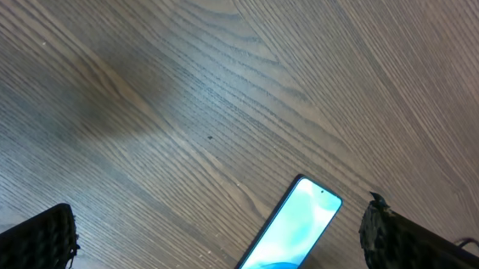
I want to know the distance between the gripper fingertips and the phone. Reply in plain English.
The distance separating the phone from the fingertips is 276 millimeters.
